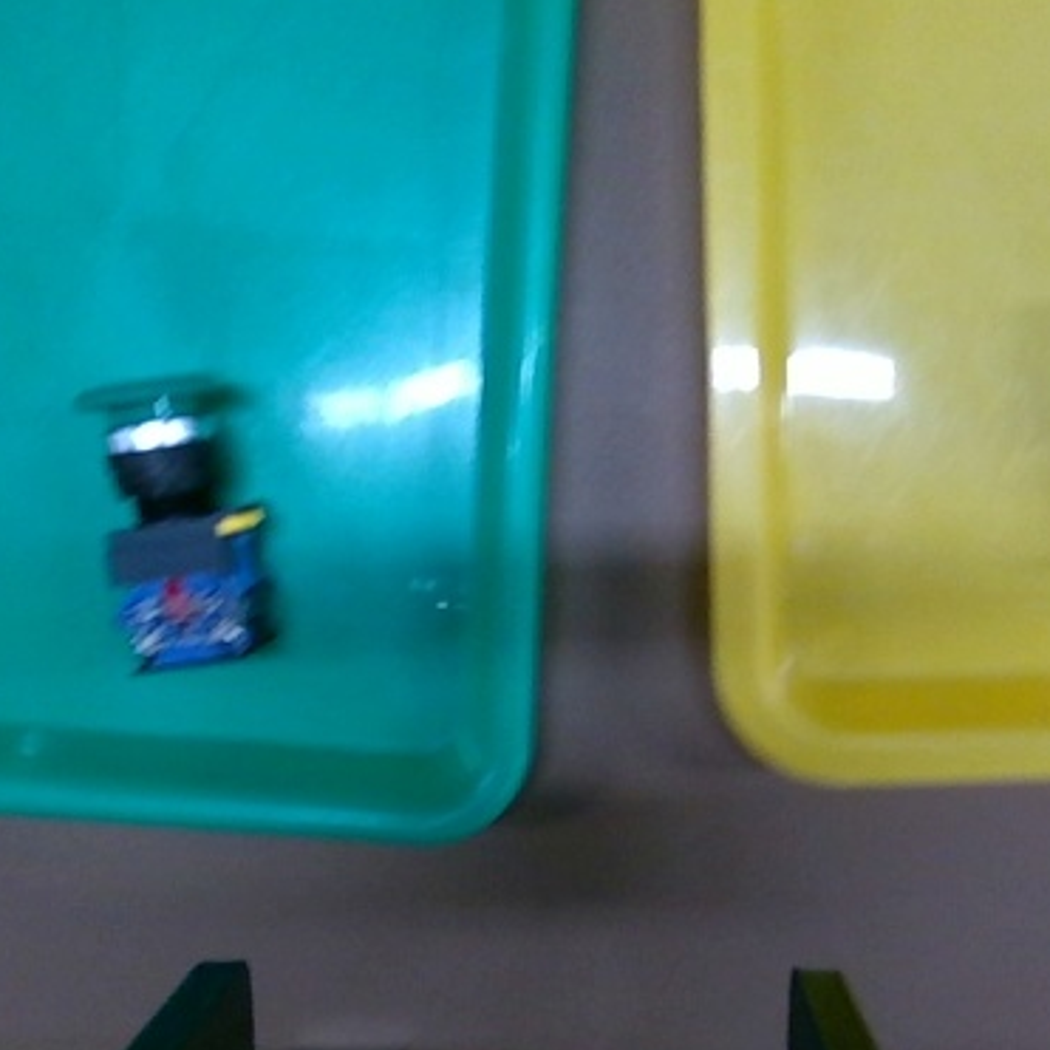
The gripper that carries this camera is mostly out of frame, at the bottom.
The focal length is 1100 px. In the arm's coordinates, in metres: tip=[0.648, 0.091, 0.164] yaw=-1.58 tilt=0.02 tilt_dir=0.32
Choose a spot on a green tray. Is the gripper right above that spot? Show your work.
Green tray: pixel (12, 171)
Spot straight below the gripper: (565, 759)
Error right in the picture ≈ -0.153 m
Error up in the picture ≈ 0.174 m
Picture right, in the arm's axes = (cos(yaw), sin(yaw)) = (cos(-1.58), sin(-1.58)) = (-0.009, -1.000)
Picture up, in the arm's axes = (-sin(yaw), cos(yaw)) = (1.000, -0.009)
Move = error right * picture right + error up * picture up = -0.153 * (-0.009, -1.000) + 0.174 * (1.000, -0.009) = (0.175, 0.151) m
New position = tip + move = (0.648, 0.091) + (0.175, 0.151) = (0.823, 0.242) m
Distance to move = sqrt(0.175^2 + 0.151^2) = 0.231 m
Lined up (within 0.02 m)? 0.231 >= 0.02, so no
